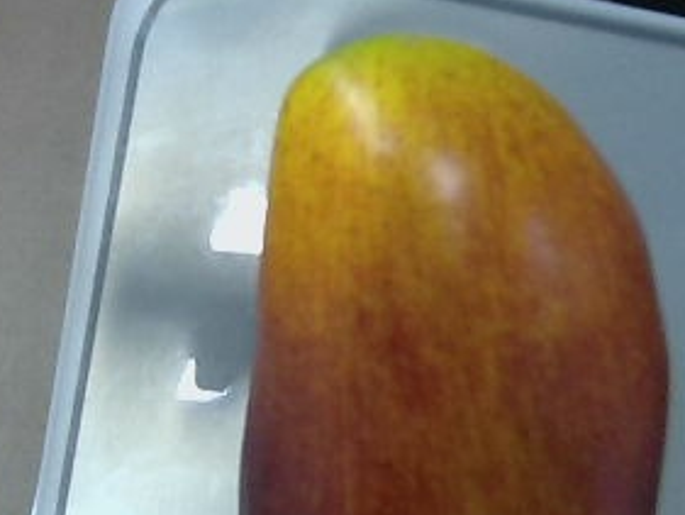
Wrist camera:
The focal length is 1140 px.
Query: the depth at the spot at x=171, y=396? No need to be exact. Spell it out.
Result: Two hundred twenty millimetres.
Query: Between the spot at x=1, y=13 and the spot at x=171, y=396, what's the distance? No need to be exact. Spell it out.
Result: Eighty-one millimetres.
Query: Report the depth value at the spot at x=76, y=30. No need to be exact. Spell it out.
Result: Two hundred twenty millimetres.
